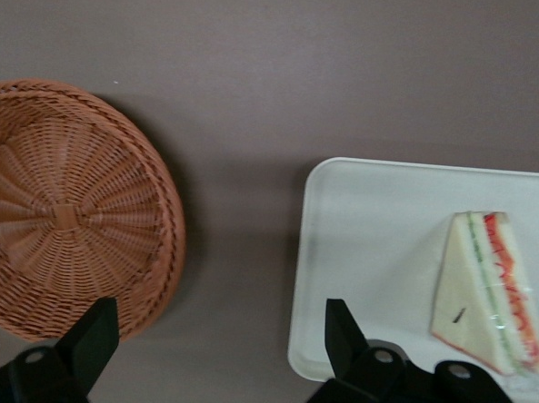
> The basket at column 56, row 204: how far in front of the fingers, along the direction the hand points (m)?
It's 0.238 m.
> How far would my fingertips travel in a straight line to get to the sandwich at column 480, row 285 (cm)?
Around 27.9 cm to the sandwich at column 480, row 285.
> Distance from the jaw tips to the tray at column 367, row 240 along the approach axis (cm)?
21.3 cm in the pointing direction.
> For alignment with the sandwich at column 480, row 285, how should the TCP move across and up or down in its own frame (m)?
Move the gripper 0.226 m right and 0.063 m down.
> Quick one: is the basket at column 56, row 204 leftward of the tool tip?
yes
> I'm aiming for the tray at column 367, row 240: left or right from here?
The answer is right.
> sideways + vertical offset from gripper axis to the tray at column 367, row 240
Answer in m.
To line the gripper up with the tray at column 367, row 240 in its own frame, it should move 0.140 m right and 0.039 m down.
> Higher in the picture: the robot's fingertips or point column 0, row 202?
In the picture, point column 0, row 202 appears higher than the robot's fingertips.
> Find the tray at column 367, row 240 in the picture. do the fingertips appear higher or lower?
The fingertips are lower in the picture.
